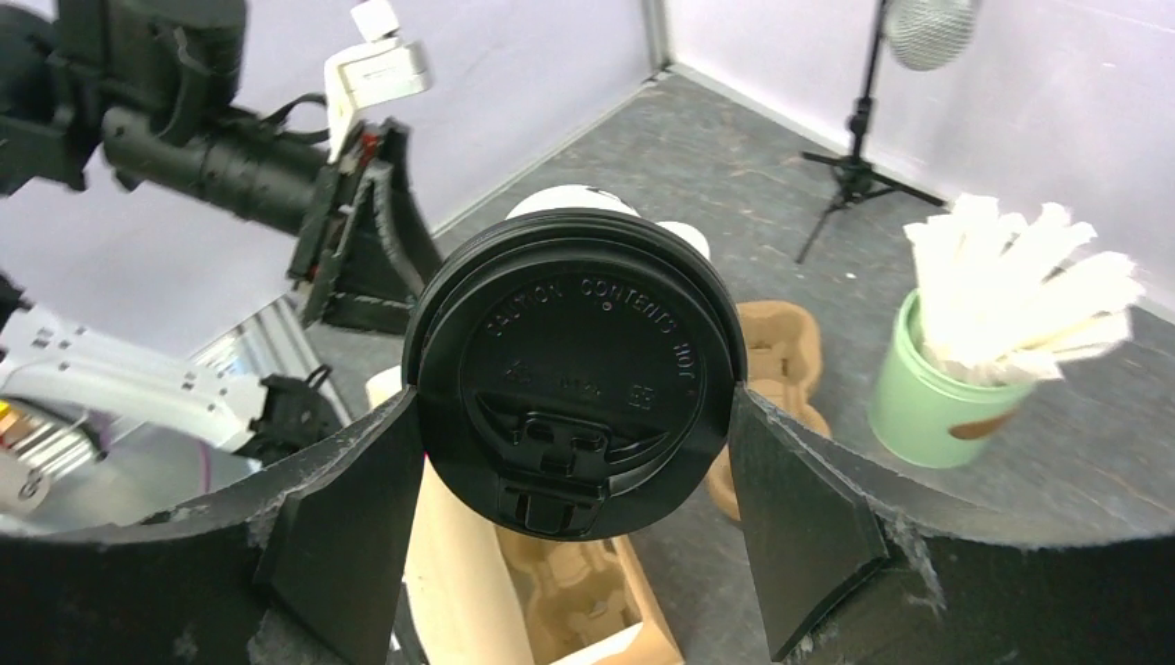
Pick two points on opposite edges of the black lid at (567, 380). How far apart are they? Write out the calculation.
True span: about 8.7 cm
Edge pixels: (519, 531), (621, 213)
Span in the image = sqrt((621 - 519)^2 + (531 - 213)^2) = 334 px
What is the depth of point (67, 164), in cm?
30.2
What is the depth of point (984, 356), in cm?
40.4
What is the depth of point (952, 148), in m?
0.690
